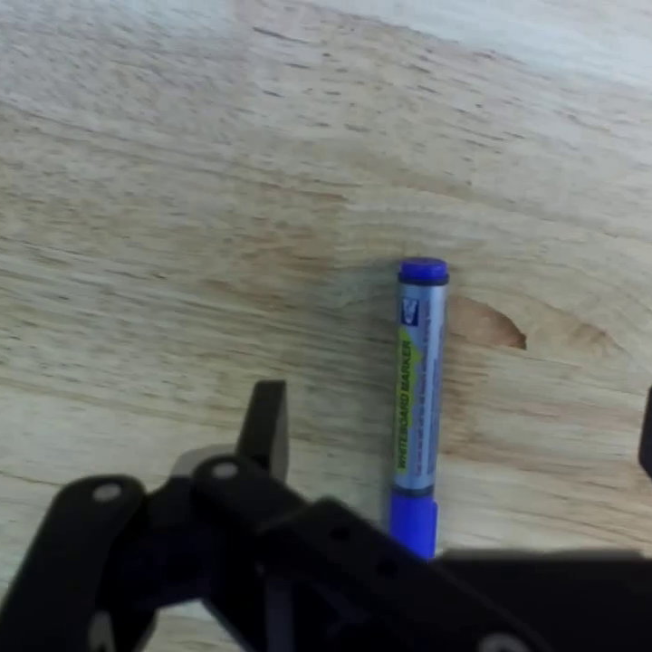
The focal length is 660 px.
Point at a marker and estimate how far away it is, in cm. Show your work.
Pixel: (417, 397)
Edge pixels: (395, 406), (440, 408)
Apparent span = √((440 − 395)² + (408 − 406)²) = 45 px
Actual span ≈ 1.7 cm
Depth = focal length × actual span / apparent span = 660 × 1.7 / 45 = 24.9 cm
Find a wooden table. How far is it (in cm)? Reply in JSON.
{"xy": [33, 235], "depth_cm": 24.4}
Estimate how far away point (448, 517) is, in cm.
28.6
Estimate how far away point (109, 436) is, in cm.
26.9
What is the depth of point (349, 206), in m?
0.245
